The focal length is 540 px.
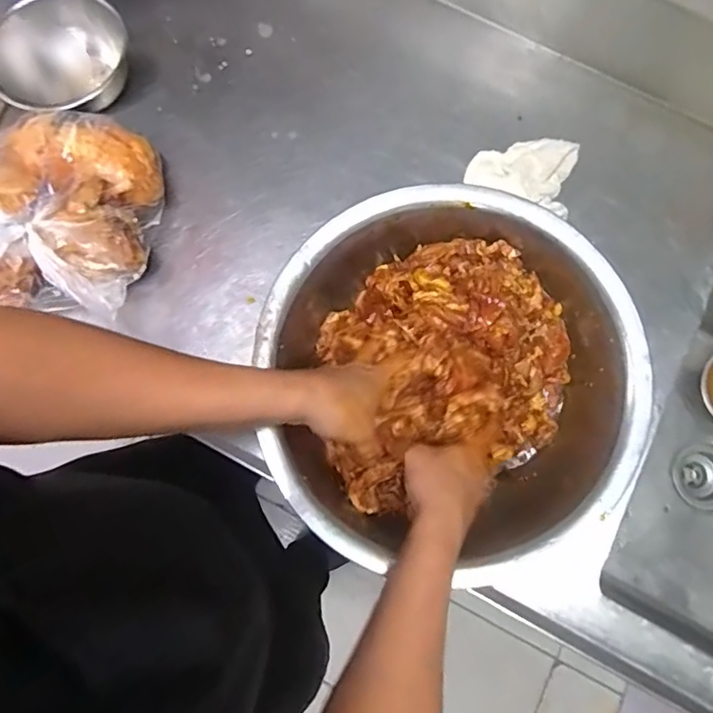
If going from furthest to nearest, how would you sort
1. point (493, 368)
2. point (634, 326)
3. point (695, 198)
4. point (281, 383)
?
point (695, 198) > point (493, 368) > point (634, 326) > point (281, 383)

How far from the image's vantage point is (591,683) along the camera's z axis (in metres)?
1.363

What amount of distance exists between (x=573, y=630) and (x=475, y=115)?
25.21 inches

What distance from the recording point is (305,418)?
477mm

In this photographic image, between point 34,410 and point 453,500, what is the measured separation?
1.066 feet

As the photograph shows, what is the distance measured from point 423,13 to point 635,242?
17.14 inches

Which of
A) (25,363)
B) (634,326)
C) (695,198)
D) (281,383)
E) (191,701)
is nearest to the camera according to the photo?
(191,701)

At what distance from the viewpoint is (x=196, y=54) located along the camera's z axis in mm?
731

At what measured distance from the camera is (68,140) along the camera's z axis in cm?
62.9

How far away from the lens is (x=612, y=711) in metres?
1.326

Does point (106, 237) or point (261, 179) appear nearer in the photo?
point (106, 237)

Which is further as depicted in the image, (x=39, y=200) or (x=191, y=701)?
(x=39, y=200)

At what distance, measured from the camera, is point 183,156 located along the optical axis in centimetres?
71.2

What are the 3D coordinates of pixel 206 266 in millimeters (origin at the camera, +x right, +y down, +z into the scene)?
(-183, -116, 690)

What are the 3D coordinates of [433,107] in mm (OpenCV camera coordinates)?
(105, -336, 696)

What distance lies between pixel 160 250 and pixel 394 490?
0.410 metres

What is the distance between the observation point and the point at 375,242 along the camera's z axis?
0.609 m

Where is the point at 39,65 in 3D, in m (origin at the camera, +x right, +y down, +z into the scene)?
(-0.415, -0.389, 0.733)

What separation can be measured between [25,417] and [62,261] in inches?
10.29

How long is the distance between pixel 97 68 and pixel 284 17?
266 millimetres

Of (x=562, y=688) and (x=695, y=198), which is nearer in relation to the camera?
(x=695, y=198)

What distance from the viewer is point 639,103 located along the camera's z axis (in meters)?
0.699

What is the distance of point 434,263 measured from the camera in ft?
1.966
